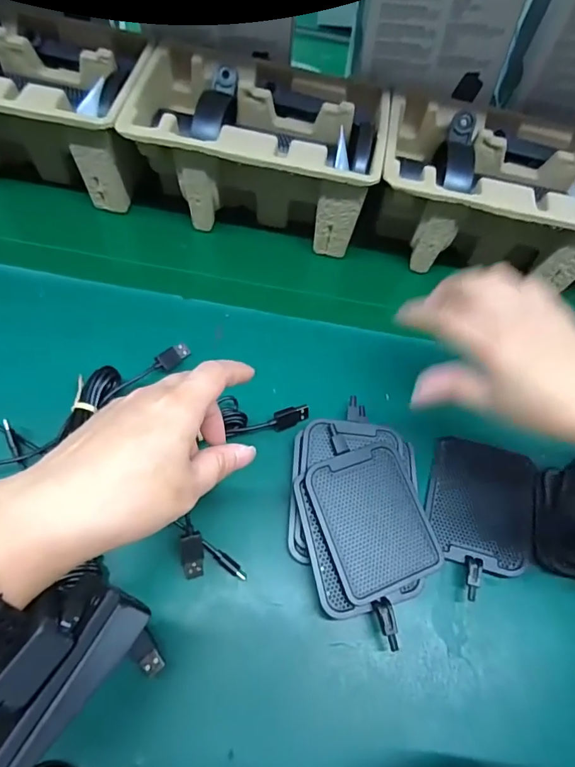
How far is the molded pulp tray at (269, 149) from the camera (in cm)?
47.6
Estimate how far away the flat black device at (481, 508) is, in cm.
37.6
